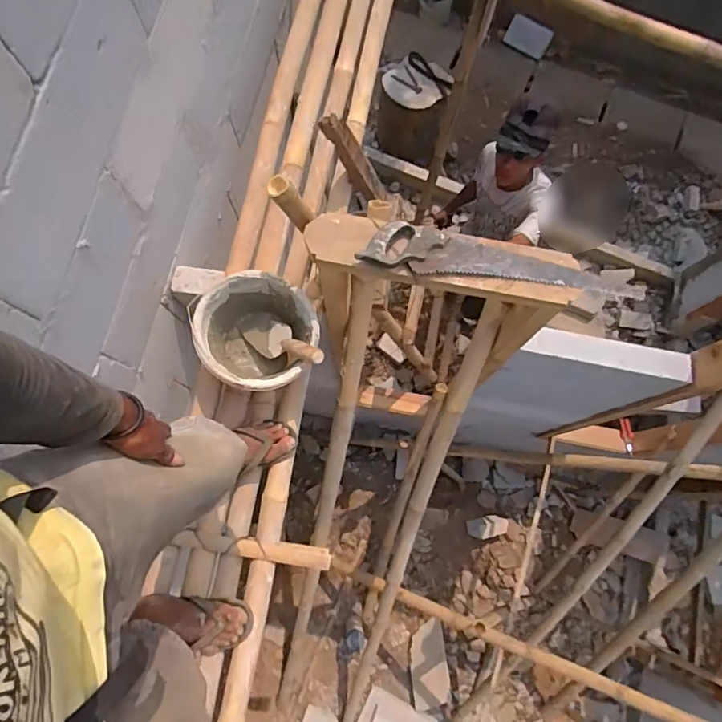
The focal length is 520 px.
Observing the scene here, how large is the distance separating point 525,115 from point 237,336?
1.31 meters

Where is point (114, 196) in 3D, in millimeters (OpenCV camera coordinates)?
(-500, -334, 1058)

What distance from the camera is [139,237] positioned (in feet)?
3.92

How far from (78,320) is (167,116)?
54.6 cm

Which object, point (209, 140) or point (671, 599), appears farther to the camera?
point (671, 599)

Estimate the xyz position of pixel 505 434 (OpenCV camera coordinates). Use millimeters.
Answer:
(774, 393, 2794)

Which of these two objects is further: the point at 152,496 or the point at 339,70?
the point at 339,70

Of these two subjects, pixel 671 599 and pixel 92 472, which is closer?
pixel 92 472

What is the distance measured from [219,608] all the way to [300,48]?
1.53 metres

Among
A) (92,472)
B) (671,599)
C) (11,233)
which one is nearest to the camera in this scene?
(92,472)

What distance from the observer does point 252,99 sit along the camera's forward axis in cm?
176.1

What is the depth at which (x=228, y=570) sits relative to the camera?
1193 millimetres

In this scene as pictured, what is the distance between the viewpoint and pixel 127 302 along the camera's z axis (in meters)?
1.20

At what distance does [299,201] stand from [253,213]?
452 millimetres

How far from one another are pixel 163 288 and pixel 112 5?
63.1 cm

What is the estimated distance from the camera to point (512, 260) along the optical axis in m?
1.02

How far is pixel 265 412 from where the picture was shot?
128.0 centimetres

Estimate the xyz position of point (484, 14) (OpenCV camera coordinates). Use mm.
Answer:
(468, -1317, 1987)

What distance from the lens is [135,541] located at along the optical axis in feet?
1.78

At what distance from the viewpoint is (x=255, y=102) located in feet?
5.90

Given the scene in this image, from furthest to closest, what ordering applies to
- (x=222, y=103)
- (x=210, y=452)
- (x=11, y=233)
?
(x=222, y=103) → (x=11, y=233) → (x=210, y=452)

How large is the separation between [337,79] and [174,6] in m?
0.49

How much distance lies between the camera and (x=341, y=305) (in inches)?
52.70
